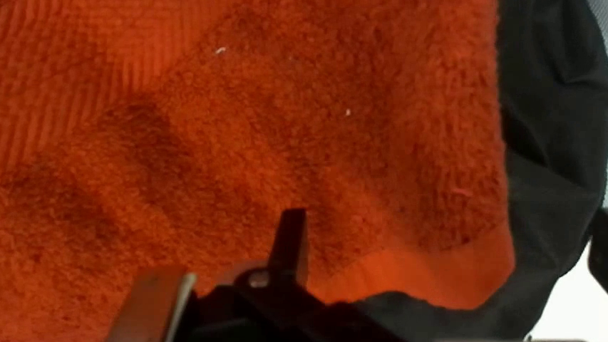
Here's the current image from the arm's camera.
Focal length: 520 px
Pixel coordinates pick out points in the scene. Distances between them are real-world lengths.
The straight-line distance between the spot at [150, 61] and the spot at [602, 88] is 8.2 inches.
The spot at [501, 206] lies at roughly 5.7 inches from the camera.
Taking depth into account, the spot at [342, 53] and the spot at [501, 206] are 3.0 inches apart.
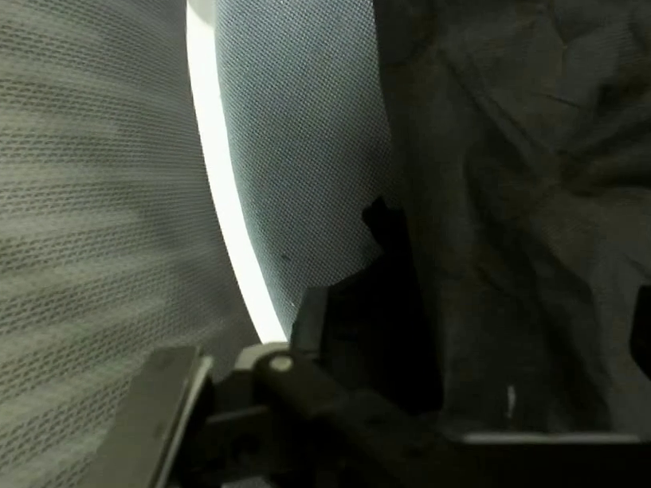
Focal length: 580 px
The straight-line distance between the spot at [146, 411] and the spot at [59, 321] is 3.4 inches.
The spot at [33, 394] lies at roughly 6.3 inches from the camera.
Taking depth into account, the spot at [84, 202] and the spot at [88, 400] are 2.5 inches apart.
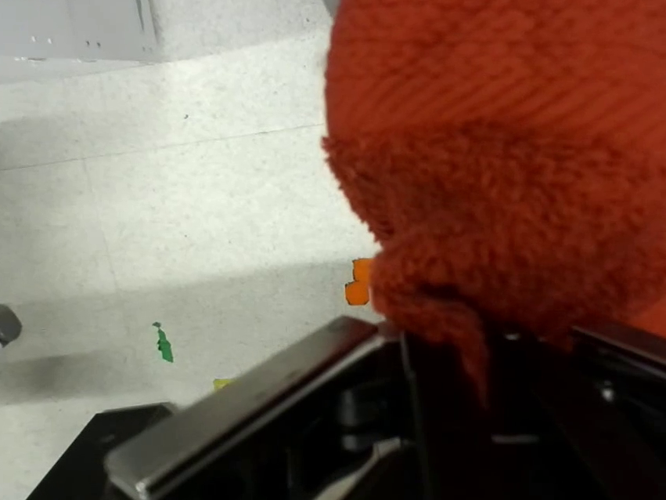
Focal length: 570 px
The straight-line distance between the spot at [300, 81] and the spot at [245, 55] is 4.4 inches.
The spot at [106, 13] lies at roughly 33.4 inches from the camera.
Taking depth into account, the spot at [22, 340] and the spot at [106, 13] are 31.3 inches apart.
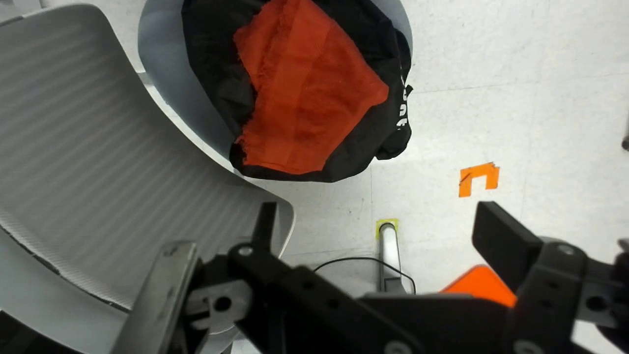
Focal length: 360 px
The straight-line distance between the spot at [320, 93] and the spot at [454, 247] is 48.1 inches.
The spot at [320, 93] lies at roughly 23.0 inches from the camera.
Taking depth into account, the spot at [384, 101] and the spot at [134, 171] are 15.3 inches apart.
